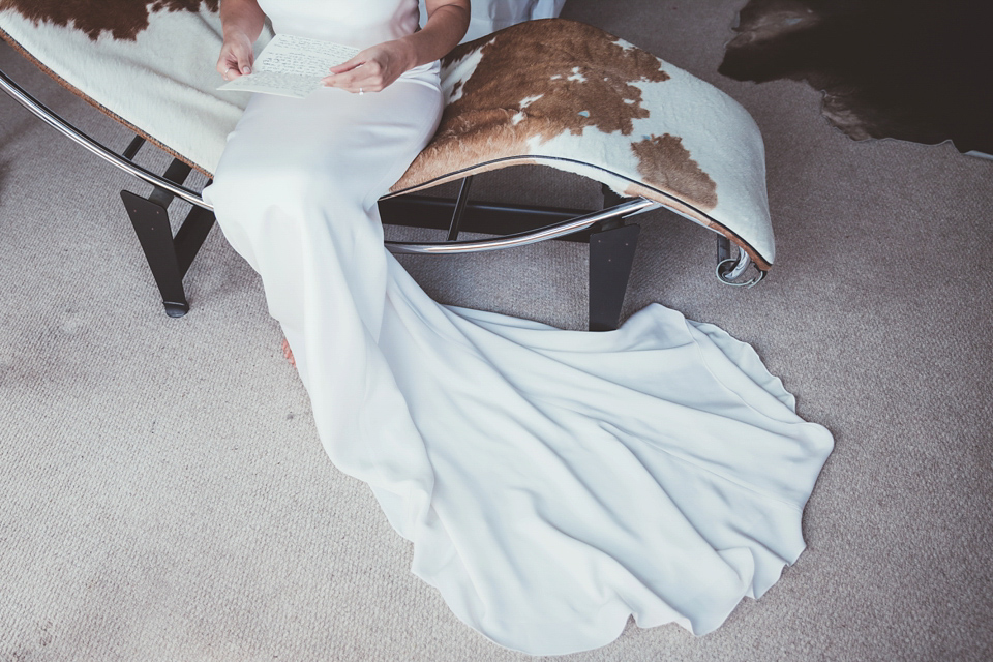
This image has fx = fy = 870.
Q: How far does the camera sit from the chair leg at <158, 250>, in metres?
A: 1.502
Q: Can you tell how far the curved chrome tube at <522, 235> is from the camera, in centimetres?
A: 142.3
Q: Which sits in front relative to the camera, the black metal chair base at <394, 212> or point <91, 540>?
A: point <91, 540>
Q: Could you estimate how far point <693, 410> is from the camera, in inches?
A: 55.6
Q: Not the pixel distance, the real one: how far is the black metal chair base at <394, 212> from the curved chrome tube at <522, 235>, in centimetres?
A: 31.5
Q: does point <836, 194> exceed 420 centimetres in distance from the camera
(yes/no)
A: No
